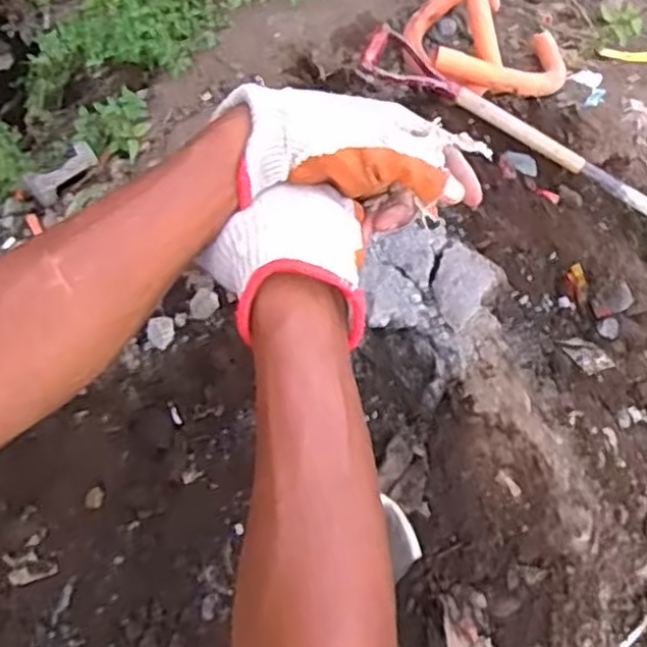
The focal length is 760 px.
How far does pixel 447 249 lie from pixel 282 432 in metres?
0.893

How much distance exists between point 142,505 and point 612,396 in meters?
0.835

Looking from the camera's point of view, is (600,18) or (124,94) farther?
(600,18)

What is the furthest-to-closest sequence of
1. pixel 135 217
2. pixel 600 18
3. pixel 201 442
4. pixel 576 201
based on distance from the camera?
pixel 600 18
pixel 576 201
pixel 201 442
pixel 135 217

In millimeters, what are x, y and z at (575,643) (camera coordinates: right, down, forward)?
(396, 492, 1240)

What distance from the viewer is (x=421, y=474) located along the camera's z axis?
4.160ft

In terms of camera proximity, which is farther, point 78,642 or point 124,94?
point 124,94

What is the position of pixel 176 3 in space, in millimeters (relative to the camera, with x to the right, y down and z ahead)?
(-340, -737, 1699)

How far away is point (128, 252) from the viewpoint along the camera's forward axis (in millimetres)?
410

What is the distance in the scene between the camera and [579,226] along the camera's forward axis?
1.565 m

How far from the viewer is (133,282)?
41.2 cm

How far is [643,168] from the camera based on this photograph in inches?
63.53

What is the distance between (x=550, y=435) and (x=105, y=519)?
29.69 inches

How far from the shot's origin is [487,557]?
1.251 meters

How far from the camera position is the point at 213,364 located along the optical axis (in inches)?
51.31

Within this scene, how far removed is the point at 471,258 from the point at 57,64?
1.388 metres

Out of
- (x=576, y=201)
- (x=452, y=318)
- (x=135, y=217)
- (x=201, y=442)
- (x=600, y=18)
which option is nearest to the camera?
(x=135, y=217)

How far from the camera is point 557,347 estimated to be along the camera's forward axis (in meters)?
1.391

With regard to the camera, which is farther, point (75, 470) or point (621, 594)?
point (75, 470)

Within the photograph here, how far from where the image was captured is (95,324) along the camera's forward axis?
0.401 metres

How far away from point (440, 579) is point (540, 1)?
4.808ft

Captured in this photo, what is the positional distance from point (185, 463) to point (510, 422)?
0.542 meters

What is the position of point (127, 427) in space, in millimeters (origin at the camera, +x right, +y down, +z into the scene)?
(-323, 166, 1353)
